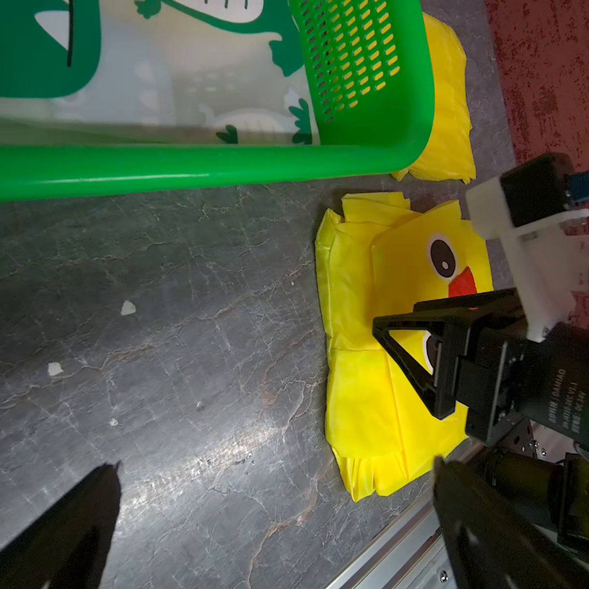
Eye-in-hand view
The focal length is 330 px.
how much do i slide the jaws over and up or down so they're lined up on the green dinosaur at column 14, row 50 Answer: Left 11.1 cm and up 11.0 cm
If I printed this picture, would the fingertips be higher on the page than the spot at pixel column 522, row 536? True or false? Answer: True
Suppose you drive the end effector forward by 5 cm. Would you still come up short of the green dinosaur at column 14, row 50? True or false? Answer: True
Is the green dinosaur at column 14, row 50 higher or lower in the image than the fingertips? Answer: Higher
